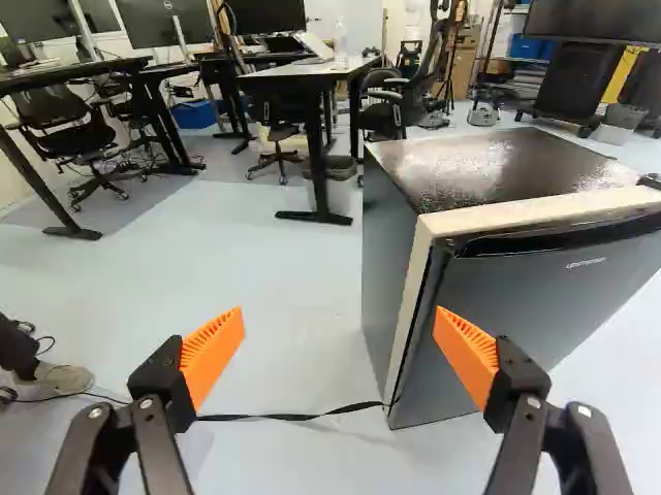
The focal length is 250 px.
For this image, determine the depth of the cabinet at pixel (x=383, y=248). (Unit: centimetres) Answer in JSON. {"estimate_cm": 56.5}
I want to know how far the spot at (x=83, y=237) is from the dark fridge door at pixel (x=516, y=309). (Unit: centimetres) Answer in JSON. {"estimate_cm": 258.0}
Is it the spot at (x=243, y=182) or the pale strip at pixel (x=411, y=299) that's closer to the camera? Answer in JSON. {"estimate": "pale strip at pixel (x=411, y=299)"}
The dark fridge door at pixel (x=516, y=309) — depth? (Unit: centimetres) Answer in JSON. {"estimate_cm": 42.2}
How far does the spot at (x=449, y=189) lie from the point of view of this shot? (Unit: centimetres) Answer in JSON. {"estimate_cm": 41.6}
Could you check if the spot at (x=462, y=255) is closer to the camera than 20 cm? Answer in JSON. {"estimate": false}
